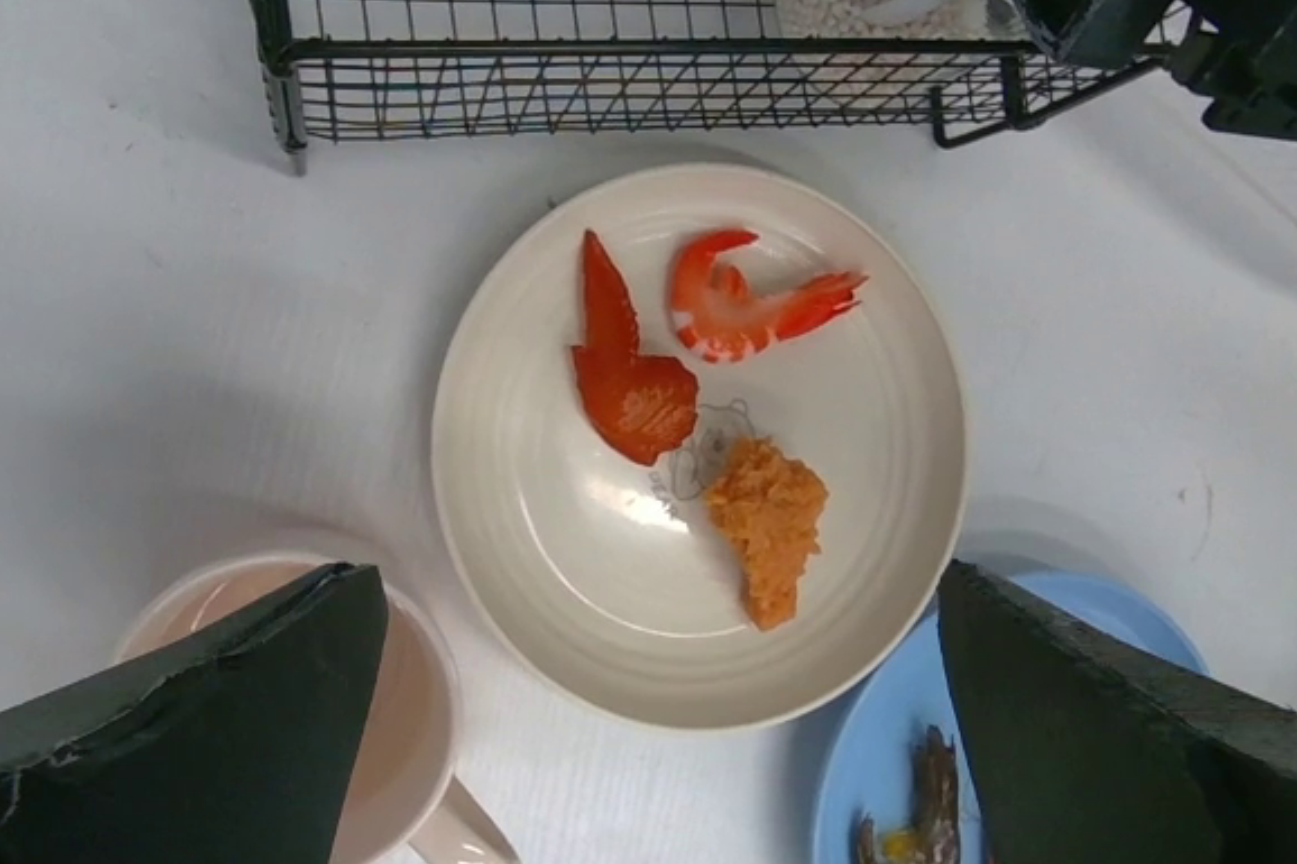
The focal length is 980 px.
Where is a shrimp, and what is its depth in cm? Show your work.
Pixel: (728, 322)
Opposite edges: (675, 275), (815, 329)
Apparent size = sqrt((815 - 675)^2 + (329 - 275)^2) = 150 px
Real size: about 5.6 cm
Depth = focal length * real size / apparent size = 980 * 5.6 / 150 = 36.6 cm
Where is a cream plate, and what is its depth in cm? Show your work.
Pixel: (595, 566)
Opposite edges: (698, 167), (698, 728)
Apparent size = 728 - 167 = 561 px
Real size: about 19.6 cm
Depth = focal length * real size / apparent size = 980 * 19.6 / 561 = 34.2 cm
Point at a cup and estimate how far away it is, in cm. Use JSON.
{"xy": [411, 809], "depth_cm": 25.2}
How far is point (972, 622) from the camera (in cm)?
13.2
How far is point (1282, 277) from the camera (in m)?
0.45
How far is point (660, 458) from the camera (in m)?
0.35
